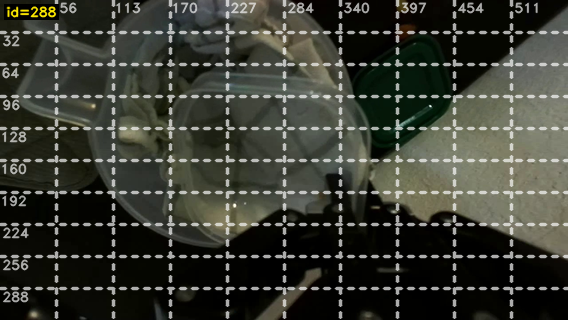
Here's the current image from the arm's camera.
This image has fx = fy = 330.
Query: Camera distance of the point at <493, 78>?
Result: Close to 11.5 inches.
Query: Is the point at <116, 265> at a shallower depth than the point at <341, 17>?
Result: no
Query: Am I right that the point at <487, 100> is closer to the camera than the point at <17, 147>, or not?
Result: no
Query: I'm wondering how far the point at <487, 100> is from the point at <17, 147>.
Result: They're about 14.8 inches apart.
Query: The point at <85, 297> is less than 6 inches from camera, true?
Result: no
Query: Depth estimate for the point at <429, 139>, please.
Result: The camera is 12.0 inches from the point at <429, 139>.
